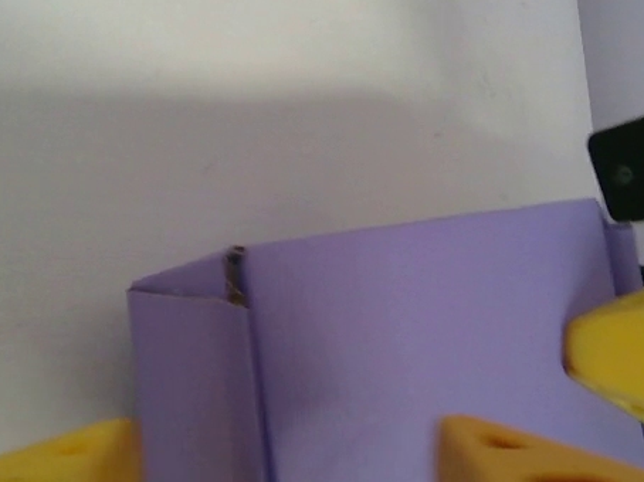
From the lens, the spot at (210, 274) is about 96 millimeters away.
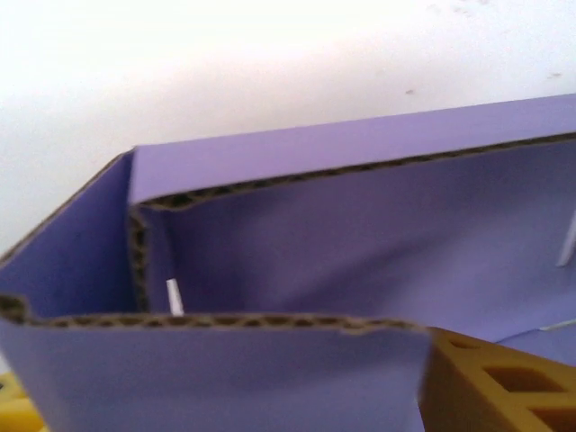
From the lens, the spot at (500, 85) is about 208 millimeters away.
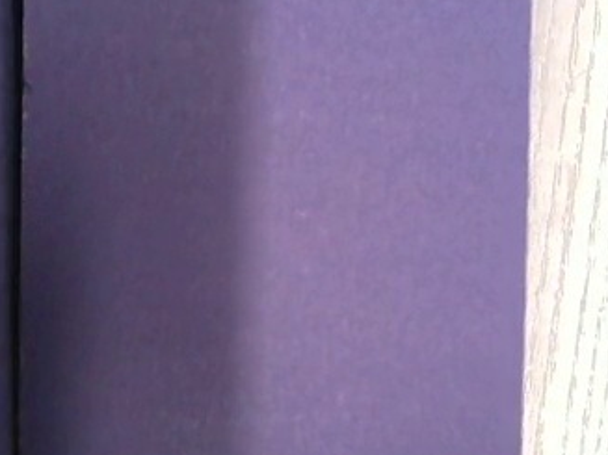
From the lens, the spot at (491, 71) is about 59 millimeters away.
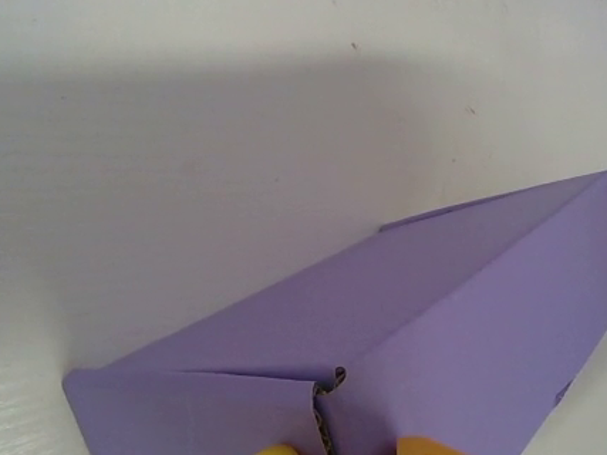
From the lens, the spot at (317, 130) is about 228 millimeters away.
